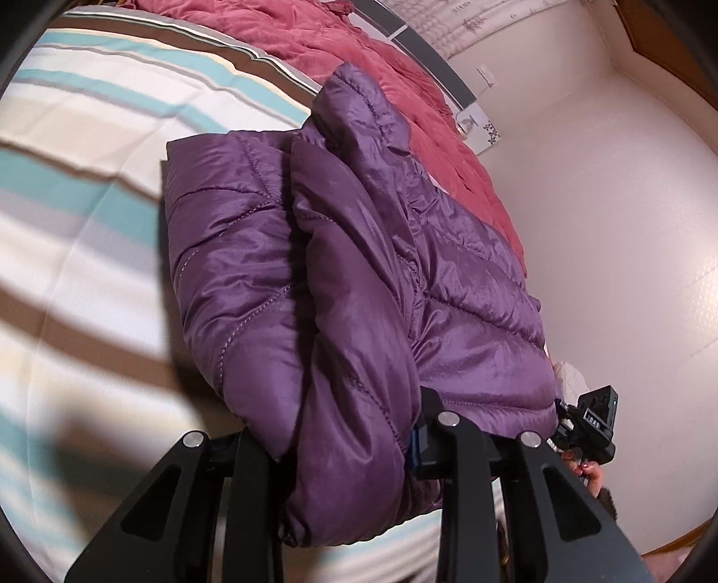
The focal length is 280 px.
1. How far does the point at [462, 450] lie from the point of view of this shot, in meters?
0.060 meters.
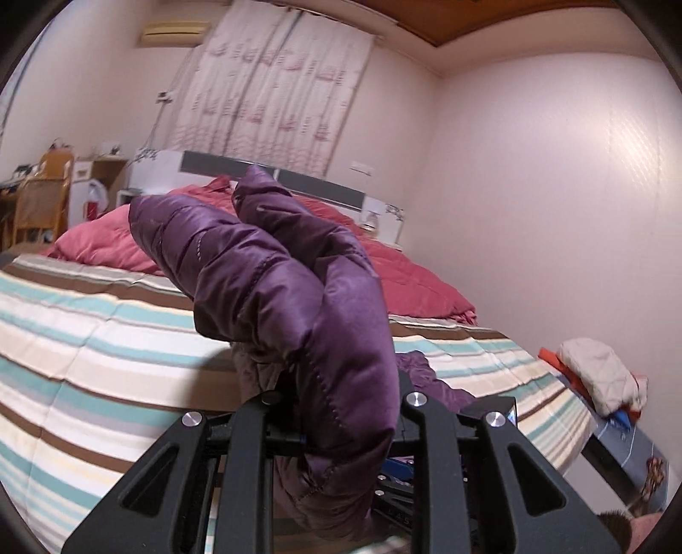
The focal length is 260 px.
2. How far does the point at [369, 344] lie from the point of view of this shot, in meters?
0.075 meters.
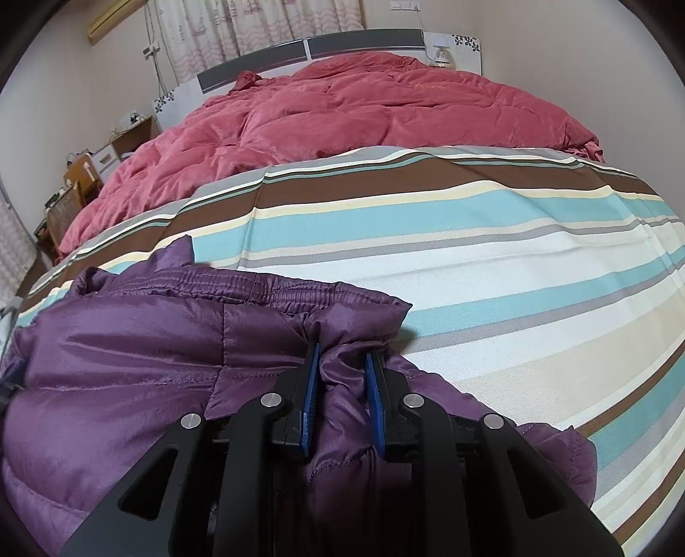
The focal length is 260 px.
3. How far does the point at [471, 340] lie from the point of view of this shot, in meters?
0.126 meters.
